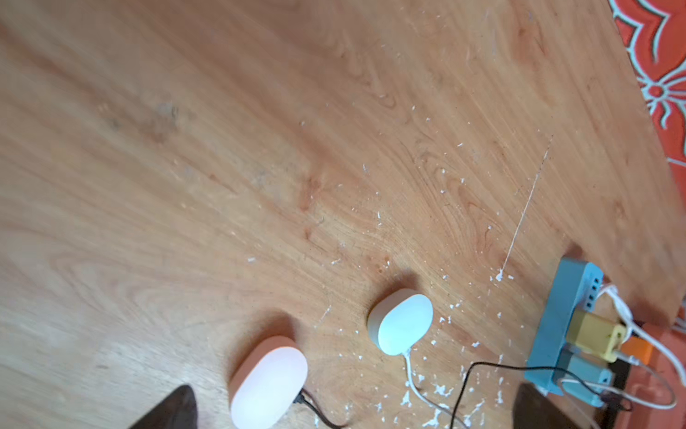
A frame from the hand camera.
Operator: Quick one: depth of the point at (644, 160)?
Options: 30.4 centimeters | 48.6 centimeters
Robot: 48.6 centimeters
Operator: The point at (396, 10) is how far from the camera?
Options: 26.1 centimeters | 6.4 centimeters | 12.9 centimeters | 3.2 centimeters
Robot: 26.1 centimeters
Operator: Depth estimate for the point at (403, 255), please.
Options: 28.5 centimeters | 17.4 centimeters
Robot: 28.5 centimeters
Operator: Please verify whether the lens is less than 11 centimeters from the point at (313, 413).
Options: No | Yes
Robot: No
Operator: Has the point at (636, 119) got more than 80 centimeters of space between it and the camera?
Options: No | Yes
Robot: No
